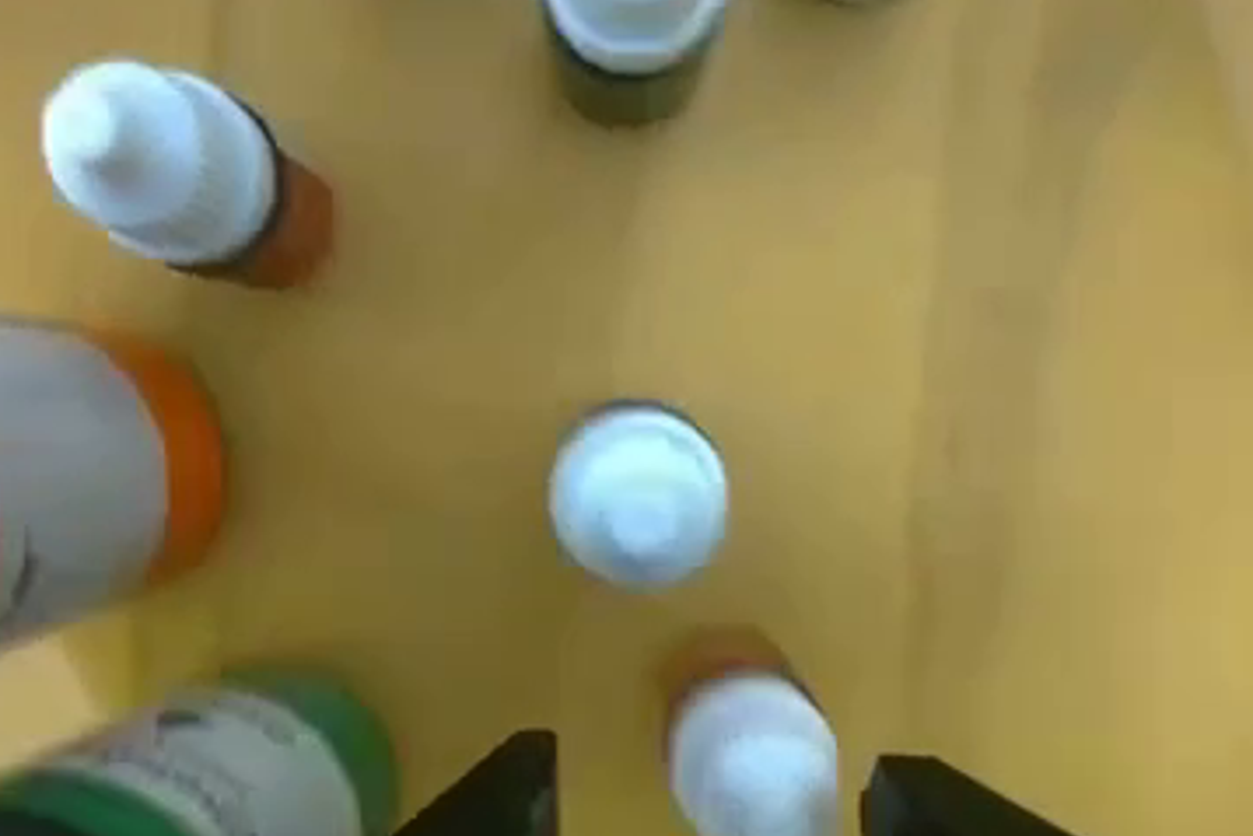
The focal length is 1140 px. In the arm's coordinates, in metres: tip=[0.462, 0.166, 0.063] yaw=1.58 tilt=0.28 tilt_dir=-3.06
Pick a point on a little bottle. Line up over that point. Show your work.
Little bottle: pixel (747, 732)
Spot straight below the gripper: (727, 788)
Error right in the image ≈ 0.002 m
Error up in the image ≈ 0.005 m
Image right, in the arm's axes = (cos(yaw), sin(yaw)) = (cos(1.58), sin(1.58)) = (-0.009, 1.000)
Image up, in the arm's axes = (-sin(yaw), cos(yaw)) = (-1.000, -0.009)
Move = error right × image right + error up × image up = 0.002 × (-0.009, 1.000) + 0.005 × (-1.000, -0.009) = (-0.005, 0.002) m
New position = tip + move = (0.462, 0.166) + (-0.005, 0.002) = (0.457, 0.168) m
Length of the move = √((-0.005)² + 0.002²) = 0.005 m
Already lined up (within 0.02 m)? 0.005 < 0.02, so yes
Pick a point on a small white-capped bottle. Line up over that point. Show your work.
Small white-capped bottle: pixel (173, 166)
Spot straight below the gripper: (727, 788)
Error right in the image ≈ -0.049 m
Error up in the image ≈ 0.058 m
Image right, in the arm's axes = (cos(yaw), sin(yaw)) = (cos(1.58), sin(1.58)) = (-0.009, 1.000)
Image up, in the arm's axes = (-sin(yaw), cos(yaw)) = (-1.000, -0.009)
Move = error right × image right + error up × image up = -0.049 × (-0.009, 1.000) + 0.058 × (-1.000, -0.009) = (-0.058, -0.050) m
New position = tip + move = (0.462, 0.166) + (-0.058, -0.050) = (0.404, 0.116) m
Length of the move = √((-0.058)² + (-0.050)²) = 0.077 m
Already lined up (within 0.02 m)? 0.077 ≥ 0.02, so no
